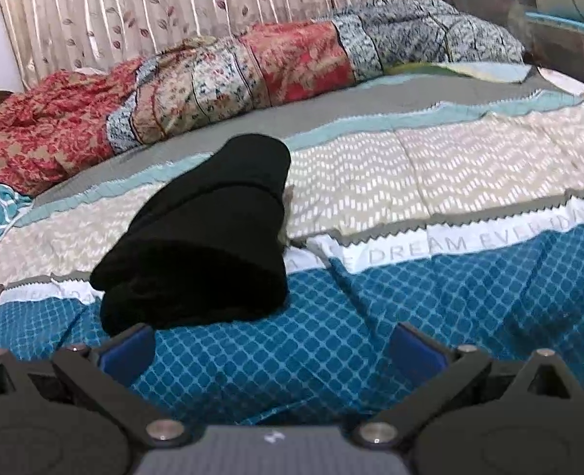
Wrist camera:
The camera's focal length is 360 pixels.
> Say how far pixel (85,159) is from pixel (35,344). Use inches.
27 inches
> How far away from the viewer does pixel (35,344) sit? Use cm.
30 centimetres
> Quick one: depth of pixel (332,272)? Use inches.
12 inches
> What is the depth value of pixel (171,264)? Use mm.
283 millimetres
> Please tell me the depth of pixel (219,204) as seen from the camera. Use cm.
29 centimetres
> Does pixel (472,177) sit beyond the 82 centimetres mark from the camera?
nope
